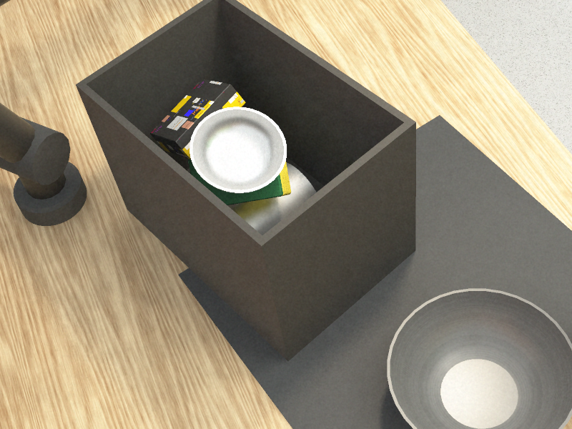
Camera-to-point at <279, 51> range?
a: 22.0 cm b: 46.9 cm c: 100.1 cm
c: 100.1 cm
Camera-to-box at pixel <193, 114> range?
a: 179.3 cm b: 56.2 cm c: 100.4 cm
c: 100.4 cm
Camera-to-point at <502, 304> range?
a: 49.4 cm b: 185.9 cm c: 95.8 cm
c: 95.8 cm
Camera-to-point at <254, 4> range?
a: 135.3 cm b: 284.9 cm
a: 135.3 cm
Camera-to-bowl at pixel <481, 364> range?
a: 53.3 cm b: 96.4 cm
b: 96.4 cm
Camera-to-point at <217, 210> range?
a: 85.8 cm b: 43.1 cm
a: 85.8 cm
